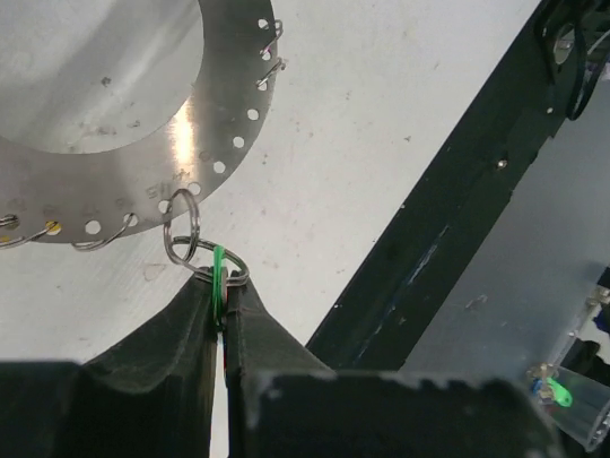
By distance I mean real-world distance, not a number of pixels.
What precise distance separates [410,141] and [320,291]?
0.392ft

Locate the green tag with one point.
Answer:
[217, 273]

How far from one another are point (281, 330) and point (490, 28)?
1.111 ft

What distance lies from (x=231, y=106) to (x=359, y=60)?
15.0 cm

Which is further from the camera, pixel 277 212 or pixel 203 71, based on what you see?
pixel 277 212

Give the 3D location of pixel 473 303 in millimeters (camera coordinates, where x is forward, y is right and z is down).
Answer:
(508, 164, 73)

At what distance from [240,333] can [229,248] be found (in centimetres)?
18.0

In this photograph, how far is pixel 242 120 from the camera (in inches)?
6.32

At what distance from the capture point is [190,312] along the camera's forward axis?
102 mm

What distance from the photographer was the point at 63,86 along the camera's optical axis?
0.181 meters

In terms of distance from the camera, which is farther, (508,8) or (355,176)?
(508,8)

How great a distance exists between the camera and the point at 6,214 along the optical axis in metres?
0.128

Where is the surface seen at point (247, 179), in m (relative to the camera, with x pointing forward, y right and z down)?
(0.261, -0.031, -0.027)

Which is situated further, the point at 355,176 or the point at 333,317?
the point at 333,317

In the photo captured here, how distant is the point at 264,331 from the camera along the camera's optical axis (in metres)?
0.093

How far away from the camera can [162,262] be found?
0.242m

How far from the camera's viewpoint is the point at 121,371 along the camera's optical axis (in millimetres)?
69

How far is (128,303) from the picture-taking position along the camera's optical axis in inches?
9.34
